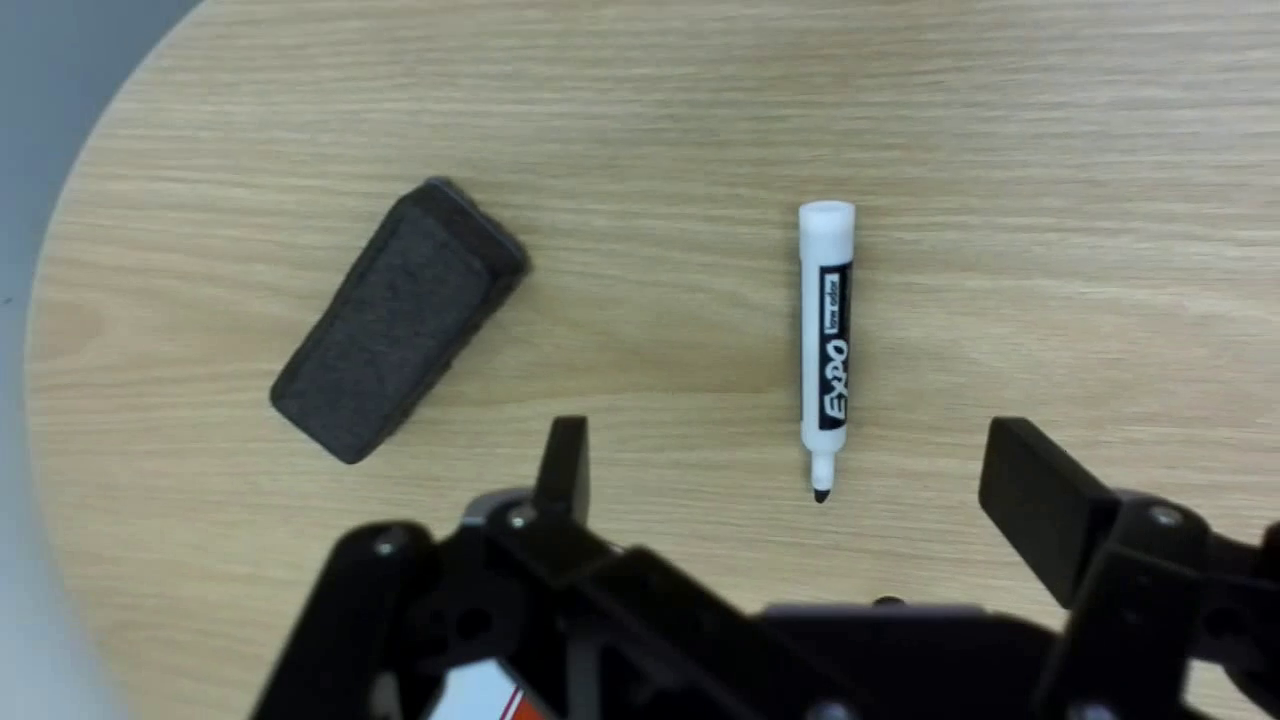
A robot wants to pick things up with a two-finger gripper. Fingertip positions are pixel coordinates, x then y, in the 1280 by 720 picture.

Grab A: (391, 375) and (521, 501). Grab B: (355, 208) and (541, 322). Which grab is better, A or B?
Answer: B

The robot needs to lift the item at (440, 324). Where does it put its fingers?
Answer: [[338, 267], [470, 382]]

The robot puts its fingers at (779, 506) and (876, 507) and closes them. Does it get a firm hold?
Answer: No

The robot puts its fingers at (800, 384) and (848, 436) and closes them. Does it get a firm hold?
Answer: No

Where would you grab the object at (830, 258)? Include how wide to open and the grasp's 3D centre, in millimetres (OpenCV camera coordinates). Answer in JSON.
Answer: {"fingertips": [[773, 363], [880, 364]], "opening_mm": 38, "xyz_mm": [67, 0, 272]}

